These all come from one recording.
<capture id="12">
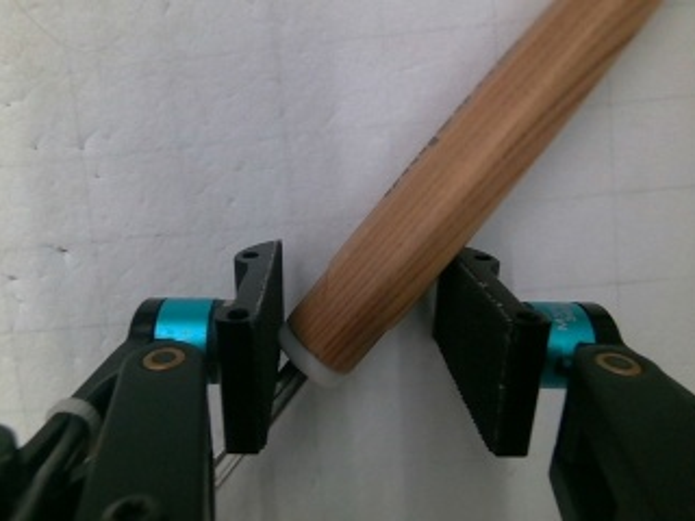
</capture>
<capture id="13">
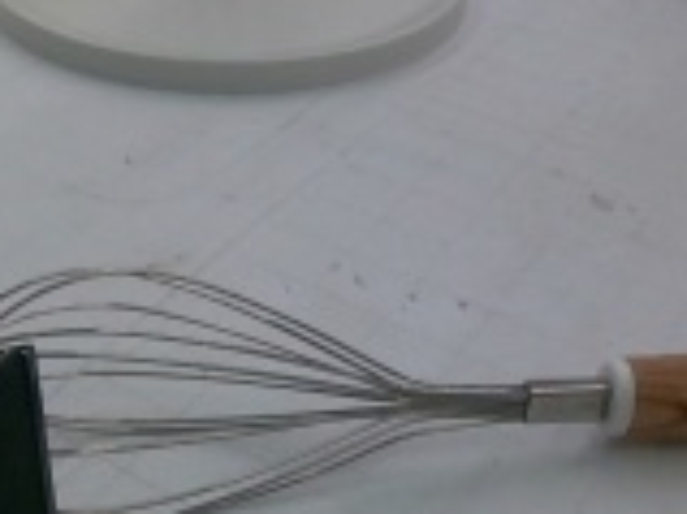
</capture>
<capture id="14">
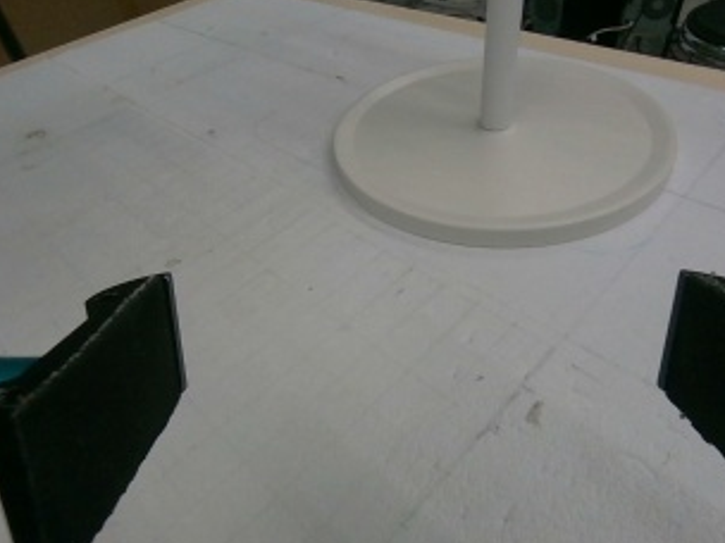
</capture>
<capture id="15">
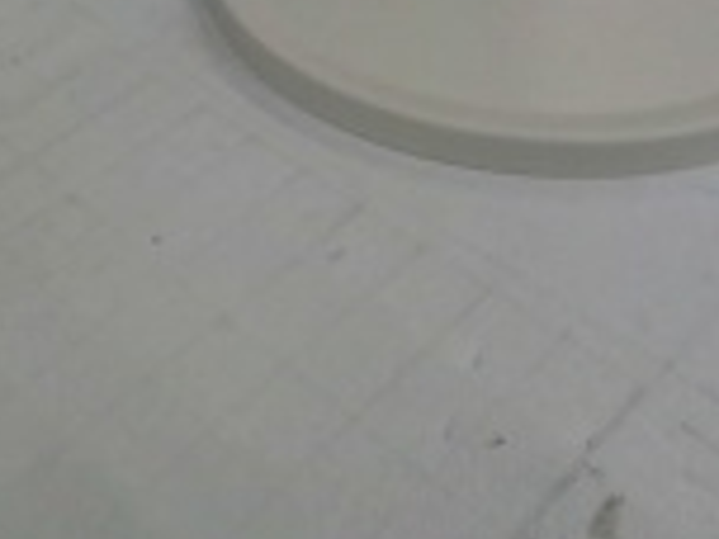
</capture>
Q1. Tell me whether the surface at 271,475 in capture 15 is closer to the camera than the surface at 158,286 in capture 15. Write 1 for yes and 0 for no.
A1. 1

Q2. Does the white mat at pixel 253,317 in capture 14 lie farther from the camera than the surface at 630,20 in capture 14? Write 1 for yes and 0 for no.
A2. 0

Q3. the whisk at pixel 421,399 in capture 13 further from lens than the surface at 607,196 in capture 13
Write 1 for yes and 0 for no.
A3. 0

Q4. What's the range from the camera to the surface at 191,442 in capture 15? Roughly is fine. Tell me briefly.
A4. Around 21 cm.

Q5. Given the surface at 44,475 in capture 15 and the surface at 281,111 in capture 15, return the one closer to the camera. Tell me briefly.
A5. It looks like the surface at 44,475 in capture 15 is nearer.

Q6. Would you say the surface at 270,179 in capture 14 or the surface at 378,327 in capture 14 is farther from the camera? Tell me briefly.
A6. Farther: the surface at 270,179 in capture 14

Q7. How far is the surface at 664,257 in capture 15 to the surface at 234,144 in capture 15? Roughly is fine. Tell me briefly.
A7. Estimated: 11 cm.

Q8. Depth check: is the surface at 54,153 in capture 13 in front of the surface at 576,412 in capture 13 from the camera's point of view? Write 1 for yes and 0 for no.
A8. 0

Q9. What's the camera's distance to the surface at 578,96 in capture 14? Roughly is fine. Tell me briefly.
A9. Estimated at 34 cm.

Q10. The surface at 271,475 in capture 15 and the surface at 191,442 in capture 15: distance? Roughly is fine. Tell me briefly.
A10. Looks like 2 cm.

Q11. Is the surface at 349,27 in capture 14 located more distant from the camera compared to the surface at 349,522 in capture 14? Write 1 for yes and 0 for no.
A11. 1

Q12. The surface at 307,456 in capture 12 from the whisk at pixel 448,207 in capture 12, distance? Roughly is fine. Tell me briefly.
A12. 7 cm

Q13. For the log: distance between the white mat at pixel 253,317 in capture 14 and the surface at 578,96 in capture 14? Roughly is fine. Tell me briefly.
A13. About 26 cm, straight-line.

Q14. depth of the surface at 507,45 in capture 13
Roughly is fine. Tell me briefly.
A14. The depth is 40 cm.

